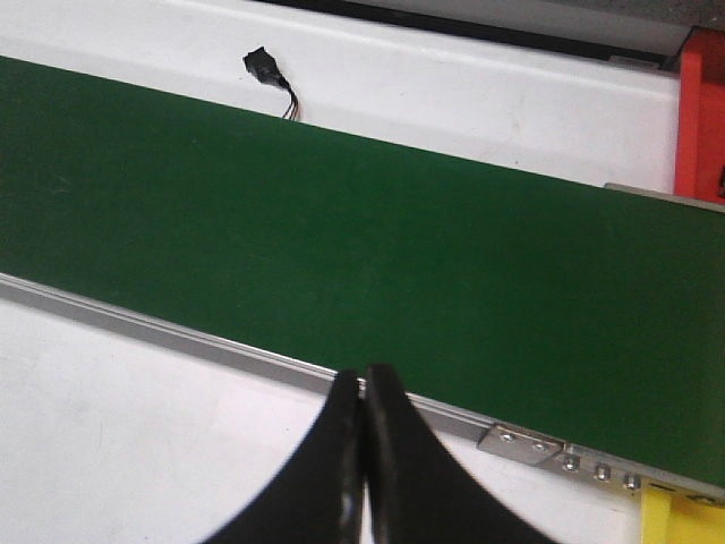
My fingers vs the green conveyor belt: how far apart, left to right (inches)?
right 3.6

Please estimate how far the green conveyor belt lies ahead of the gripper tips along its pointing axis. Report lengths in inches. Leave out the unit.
6.4

